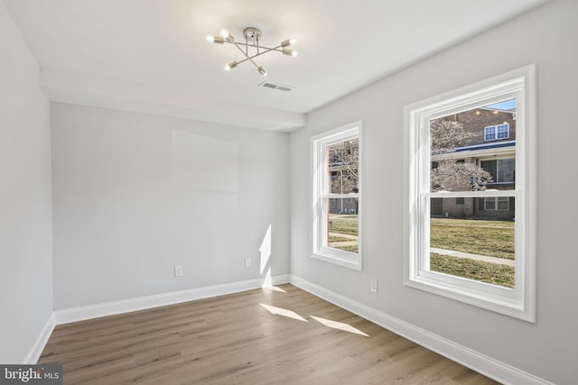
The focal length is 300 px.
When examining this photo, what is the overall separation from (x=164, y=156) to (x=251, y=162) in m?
1.19

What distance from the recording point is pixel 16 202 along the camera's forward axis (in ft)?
6.81

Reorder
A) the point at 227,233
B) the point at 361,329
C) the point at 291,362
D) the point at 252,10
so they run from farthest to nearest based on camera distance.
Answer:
1. the point at 227,233
2. the point at 361,329
3. the point at 291,362
4. the point at 252,10

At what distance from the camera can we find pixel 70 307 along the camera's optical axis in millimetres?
3234

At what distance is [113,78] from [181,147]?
109 cm

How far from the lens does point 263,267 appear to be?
14.7ft

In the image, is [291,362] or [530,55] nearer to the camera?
[530,55]

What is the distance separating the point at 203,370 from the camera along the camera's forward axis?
2.33 meters

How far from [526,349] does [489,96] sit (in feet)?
5.97

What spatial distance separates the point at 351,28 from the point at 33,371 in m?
3.41

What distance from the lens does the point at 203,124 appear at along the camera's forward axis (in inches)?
158

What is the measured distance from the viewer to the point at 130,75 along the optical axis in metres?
2.93

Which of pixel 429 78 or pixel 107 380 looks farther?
pixel 429 78

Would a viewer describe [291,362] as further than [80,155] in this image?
No

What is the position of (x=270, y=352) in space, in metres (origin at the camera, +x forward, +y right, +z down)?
(2.58, -0.16, 1.39)

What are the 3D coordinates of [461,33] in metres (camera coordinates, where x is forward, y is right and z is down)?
(2.26, 1.30, -1.20)

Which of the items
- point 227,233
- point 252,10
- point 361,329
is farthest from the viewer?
point 227,233

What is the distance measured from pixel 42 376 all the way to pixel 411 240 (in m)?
3.12

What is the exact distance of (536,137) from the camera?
1943 millimetres

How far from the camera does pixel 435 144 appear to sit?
8.98 ft

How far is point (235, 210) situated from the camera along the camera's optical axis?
4.25 meters

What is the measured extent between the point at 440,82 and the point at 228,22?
1.79 m

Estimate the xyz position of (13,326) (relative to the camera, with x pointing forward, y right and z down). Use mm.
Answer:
(1975, -1819, 887)
